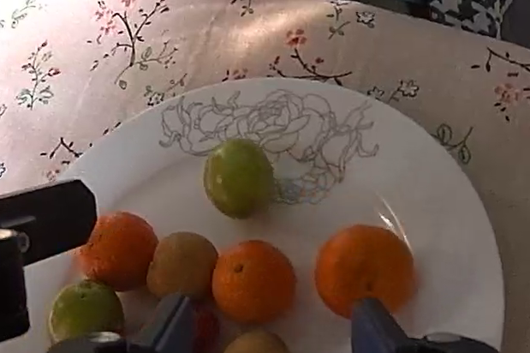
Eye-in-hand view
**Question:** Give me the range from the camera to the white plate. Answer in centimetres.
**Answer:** approximately 24.8 cm

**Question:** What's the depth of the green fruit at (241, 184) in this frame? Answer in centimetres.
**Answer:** approximately 24.4 cm

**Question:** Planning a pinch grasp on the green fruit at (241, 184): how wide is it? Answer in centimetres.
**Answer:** approximately 2.8 cm

